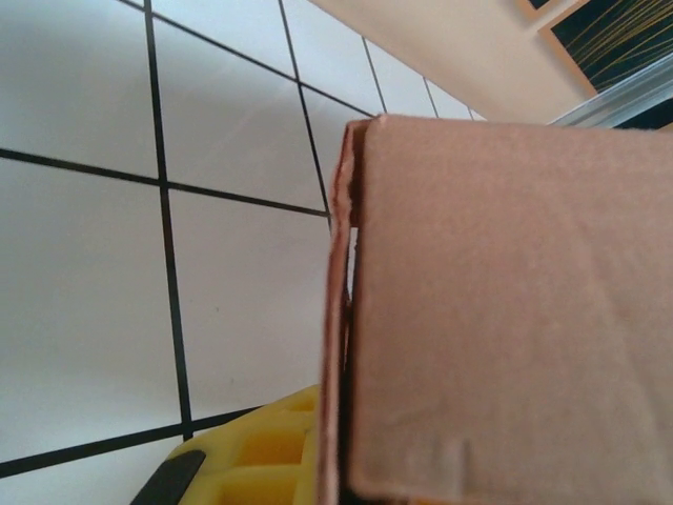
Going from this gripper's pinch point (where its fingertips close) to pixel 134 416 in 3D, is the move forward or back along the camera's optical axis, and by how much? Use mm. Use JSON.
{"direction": "forward", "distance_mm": 45}

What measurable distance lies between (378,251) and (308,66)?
27.1 cm

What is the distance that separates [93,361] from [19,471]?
3.4 centimetres

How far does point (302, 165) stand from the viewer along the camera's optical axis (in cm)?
25.0

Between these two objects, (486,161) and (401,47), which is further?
(401,47)

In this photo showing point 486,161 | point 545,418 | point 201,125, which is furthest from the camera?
point 201,125

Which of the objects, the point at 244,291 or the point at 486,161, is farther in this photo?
the point at 244,291

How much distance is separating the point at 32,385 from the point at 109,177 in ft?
0.266

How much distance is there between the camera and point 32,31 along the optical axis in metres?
0.164

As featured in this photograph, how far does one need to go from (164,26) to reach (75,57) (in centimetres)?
5.8

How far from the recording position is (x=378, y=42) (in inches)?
15.86

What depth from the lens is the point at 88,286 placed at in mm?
144

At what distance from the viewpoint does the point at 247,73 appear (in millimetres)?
247

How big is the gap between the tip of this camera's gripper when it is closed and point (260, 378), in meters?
0.092

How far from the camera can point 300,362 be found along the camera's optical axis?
19.4 centimetres

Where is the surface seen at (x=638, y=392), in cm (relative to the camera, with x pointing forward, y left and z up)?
(5.4, -4.0, -1.8)

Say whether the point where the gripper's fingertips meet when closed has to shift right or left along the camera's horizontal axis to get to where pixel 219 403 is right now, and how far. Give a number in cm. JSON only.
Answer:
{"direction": "left", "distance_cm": 4.6}

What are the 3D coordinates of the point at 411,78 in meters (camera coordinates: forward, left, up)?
(0.425, -0.079, 0.181)

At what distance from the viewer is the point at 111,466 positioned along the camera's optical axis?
129mm

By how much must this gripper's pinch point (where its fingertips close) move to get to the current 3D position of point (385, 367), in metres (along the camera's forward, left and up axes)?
(-0.039, -0.005, 0.019)

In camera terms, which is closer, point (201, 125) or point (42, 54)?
point (42, 54)

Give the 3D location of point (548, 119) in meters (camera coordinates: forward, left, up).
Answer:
(0.649, -0.336, 0.213)

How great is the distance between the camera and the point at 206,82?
0.722ft

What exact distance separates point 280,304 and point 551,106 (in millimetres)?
598

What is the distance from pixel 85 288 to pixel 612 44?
0.644 metres

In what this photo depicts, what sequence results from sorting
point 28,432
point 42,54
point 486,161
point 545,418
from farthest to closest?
1. point 42,54
2. point 28,432
3. point 486,161
4. point 545,418

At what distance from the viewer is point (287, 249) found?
216 mm
